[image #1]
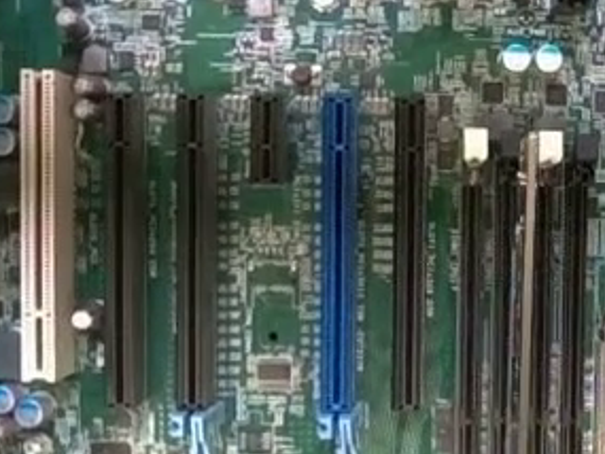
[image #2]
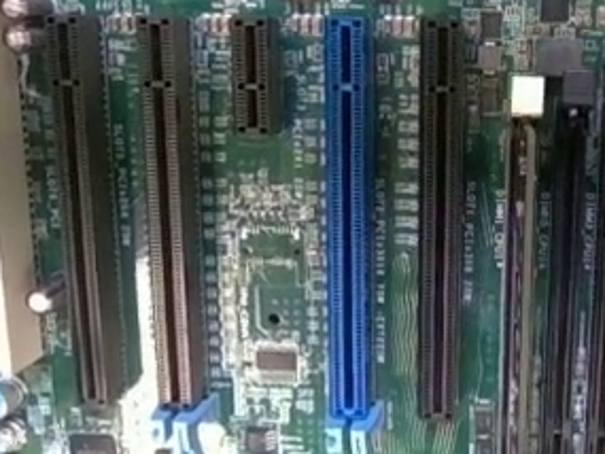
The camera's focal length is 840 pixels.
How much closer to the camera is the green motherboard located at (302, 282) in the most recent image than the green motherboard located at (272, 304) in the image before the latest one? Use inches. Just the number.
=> 2.0
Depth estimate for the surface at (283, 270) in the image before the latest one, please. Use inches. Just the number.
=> 9.9
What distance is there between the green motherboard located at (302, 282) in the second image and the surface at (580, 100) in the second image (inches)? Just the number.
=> 3.1
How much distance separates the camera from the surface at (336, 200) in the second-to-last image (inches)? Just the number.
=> 9.4
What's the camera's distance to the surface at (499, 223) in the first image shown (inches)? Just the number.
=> 9.4
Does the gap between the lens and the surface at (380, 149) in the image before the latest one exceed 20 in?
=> no
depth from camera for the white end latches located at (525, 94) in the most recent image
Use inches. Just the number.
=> 6.5
